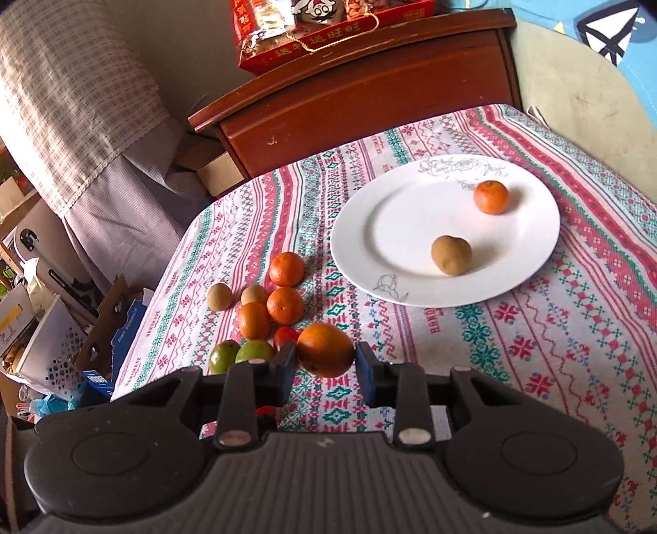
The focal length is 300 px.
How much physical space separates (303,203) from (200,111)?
0.690 feet

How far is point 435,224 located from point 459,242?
61 mm

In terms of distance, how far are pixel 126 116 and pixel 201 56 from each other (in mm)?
318

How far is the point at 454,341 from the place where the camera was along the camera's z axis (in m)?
0.175

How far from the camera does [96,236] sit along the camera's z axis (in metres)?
0.531

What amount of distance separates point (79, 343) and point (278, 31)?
2.710ft

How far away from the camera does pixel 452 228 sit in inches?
9.47

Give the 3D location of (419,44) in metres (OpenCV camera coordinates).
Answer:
(0.124, -0.304, 0.302)

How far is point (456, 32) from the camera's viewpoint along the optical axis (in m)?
0.274

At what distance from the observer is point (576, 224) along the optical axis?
0.603 feet

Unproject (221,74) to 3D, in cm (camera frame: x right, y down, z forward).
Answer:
(-28.1, -54.9, 66.8)

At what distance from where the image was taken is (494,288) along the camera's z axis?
17.5cm

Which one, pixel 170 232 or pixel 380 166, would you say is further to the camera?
pixel 170 232

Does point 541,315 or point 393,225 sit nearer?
point 541,315

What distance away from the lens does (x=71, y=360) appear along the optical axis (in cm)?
51.8

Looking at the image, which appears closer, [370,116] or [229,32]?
[370,116]

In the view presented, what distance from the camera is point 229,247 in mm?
390

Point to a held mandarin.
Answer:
[326, 349]
